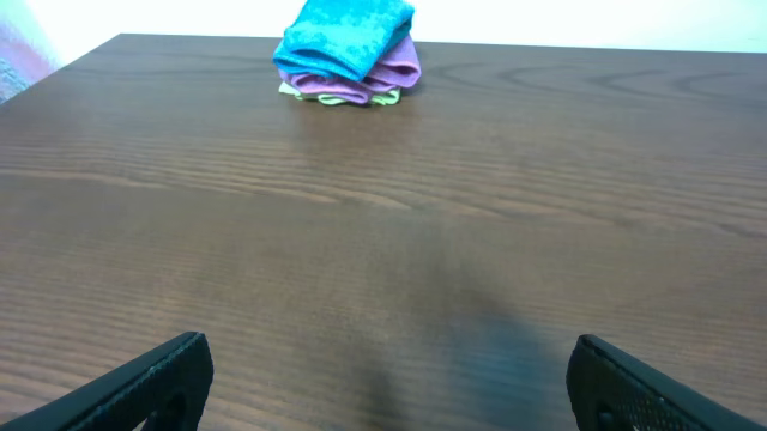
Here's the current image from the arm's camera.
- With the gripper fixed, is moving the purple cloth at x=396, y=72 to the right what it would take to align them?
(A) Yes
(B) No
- (B)
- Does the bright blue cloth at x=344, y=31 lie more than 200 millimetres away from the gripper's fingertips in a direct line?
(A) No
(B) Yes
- (B)
